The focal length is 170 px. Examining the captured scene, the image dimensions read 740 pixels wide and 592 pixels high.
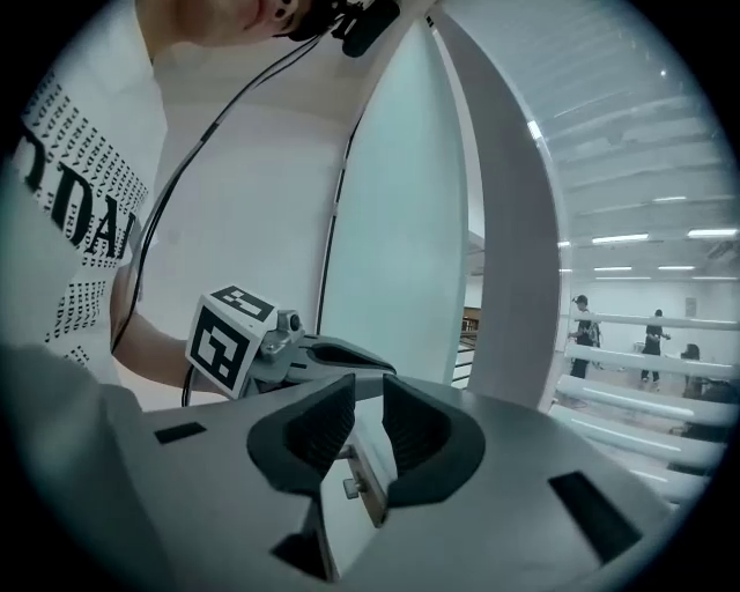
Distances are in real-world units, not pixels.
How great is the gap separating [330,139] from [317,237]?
1.438 feet

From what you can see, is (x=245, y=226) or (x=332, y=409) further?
(x=245, y=226)

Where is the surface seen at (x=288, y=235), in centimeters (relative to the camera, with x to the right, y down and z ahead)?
(-31.5, -22.1, 61.3)

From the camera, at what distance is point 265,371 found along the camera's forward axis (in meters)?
0.116

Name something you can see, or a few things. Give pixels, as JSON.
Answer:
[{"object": "small metal fitting", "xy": [362, 483]}]

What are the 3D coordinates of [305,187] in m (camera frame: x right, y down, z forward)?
(-0.255, -0.412, 0.599)

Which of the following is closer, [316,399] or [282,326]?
[316,399]

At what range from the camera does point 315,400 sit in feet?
0.233

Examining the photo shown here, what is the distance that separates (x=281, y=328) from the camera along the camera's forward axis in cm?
16.0

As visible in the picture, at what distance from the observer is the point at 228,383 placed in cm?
10.7

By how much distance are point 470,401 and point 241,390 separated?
0.520 ft

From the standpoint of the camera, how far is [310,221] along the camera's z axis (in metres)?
0.622

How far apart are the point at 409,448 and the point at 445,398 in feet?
0.126

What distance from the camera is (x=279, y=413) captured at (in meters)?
0.056

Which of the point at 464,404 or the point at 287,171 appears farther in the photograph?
the point at 287,171

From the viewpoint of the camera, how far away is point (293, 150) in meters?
0.561

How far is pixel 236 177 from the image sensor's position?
0.528m

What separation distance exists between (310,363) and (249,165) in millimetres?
829
